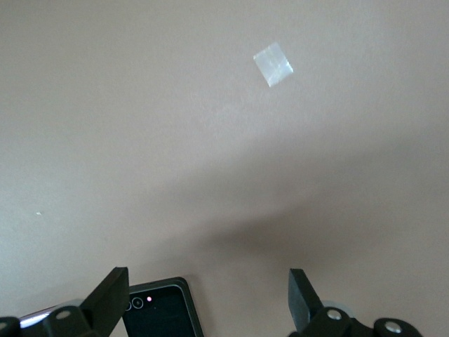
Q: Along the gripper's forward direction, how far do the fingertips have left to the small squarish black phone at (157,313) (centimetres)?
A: Around 9.8cm
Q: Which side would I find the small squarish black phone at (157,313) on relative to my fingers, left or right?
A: Left
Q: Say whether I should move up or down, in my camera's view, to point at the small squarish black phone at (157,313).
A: Down
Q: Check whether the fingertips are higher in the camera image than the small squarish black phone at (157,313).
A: Yes
